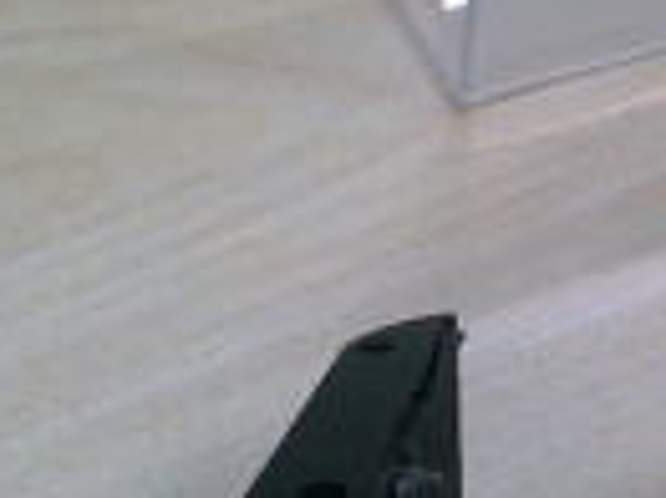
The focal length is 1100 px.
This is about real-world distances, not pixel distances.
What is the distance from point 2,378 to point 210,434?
0.025 metres

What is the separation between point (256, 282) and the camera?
0.148 m

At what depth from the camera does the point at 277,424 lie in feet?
0.445

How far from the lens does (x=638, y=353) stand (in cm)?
14.0

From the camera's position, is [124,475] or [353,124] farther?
[353,124]

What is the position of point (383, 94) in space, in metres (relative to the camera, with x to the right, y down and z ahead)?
(0.008, -0.023, 0.167)

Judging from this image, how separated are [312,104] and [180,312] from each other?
0.039 m

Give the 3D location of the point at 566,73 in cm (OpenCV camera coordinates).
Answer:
(3.5, -2.7, 16.5)

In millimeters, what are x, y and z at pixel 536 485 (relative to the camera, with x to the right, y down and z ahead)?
(24, 28, 129)

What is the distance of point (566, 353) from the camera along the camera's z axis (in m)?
0.140

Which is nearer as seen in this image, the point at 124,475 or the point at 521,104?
the point at 124,475

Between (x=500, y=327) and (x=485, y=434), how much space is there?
1.6cm

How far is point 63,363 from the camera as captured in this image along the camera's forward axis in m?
0.141

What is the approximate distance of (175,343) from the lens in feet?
0.468

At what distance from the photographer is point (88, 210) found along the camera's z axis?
0.155 meters

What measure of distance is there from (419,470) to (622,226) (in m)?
0.080

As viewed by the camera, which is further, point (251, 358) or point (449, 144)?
point (449, 144)

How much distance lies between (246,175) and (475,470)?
5.3cm

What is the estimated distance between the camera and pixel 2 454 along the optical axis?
13.5 cm

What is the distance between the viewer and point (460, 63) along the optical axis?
0.517 ft

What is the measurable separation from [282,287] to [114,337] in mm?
21
